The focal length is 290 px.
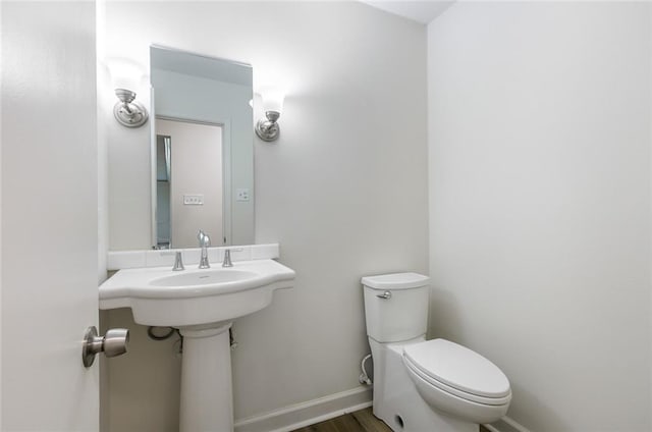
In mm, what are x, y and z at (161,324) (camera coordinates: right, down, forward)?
(-548, 361, 962)

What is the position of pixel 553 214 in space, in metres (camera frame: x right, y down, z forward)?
(1.02, -0.01, 1.29)

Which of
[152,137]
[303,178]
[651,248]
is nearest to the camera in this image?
[651,248]

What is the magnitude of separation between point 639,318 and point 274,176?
1.59 meters

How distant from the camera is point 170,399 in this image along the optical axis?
1.32 m

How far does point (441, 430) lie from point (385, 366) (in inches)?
15.4

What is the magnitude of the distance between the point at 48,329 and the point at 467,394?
1.27 m

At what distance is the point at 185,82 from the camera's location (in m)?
1.39

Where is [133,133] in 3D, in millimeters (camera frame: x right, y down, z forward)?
(-858, -366, 1291)

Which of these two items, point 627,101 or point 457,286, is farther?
point 457,286

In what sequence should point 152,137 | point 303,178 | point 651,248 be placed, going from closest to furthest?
point 651,248, point 152,137, point 303,178

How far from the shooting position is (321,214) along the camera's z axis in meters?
1.64

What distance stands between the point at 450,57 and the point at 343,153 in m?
0.92

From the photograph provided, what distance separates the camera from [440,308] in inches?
74.4

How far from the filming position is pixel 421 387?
1.26 m

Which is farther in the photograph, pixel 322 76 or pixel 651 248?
pixel 322 76

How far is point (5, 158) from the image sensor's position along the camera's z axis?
262mm

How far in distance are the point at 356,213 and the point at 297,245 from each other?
0.40 meters

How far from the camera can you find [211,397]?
1.16 meters

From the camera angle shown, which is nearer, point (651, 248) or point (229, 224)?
point (651, 248)

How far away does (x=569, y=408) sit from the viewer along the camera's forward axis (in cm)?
123

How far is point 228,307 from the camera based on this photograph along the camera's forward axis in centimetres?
100

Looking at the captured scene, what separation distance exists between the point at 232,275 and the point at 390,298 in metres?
0.85
